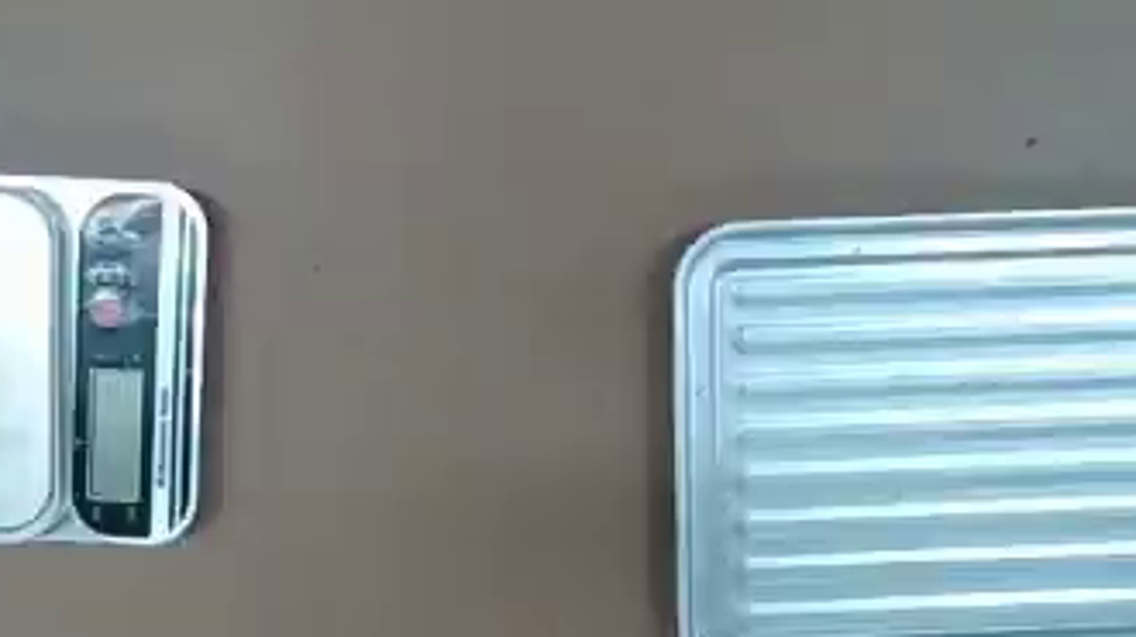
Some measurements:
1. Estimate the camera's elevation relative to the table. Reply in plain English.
The camera is at 21.8 in.
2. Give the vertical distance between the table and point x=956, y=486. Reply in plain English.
It's 0.0 in up.
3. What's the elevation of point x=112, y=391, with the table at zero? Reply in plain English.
Its height is 0.6 in.
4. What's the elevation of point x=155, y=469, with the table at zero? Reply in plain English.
It's 0.6 in up.
